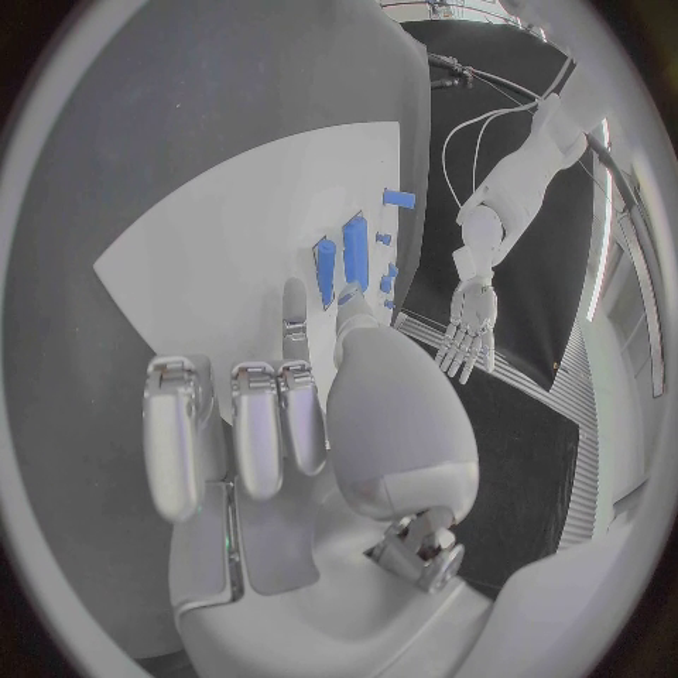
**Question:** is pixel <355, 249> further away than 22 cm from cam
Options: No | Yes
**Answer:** No

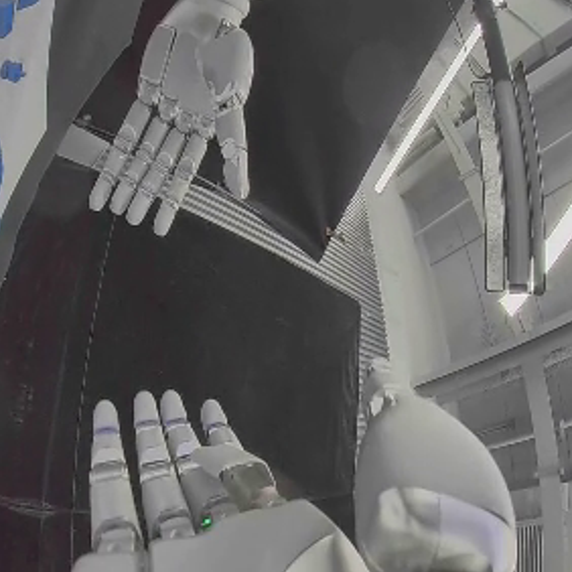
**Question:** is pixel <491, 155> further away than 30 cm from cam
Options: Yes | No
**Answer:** Yes

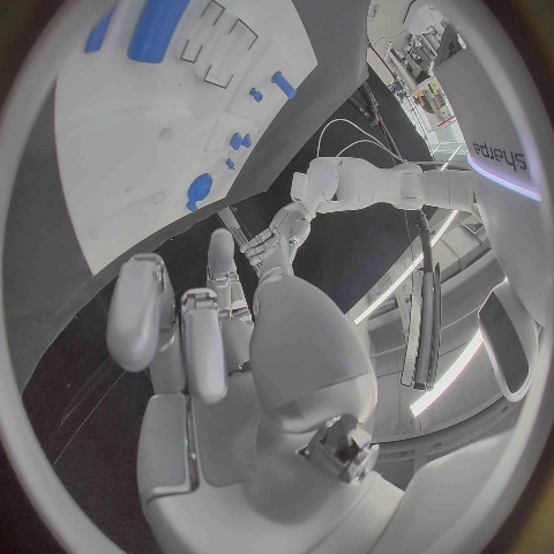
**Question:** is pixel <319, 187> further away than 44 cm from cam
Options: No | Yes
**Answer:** No

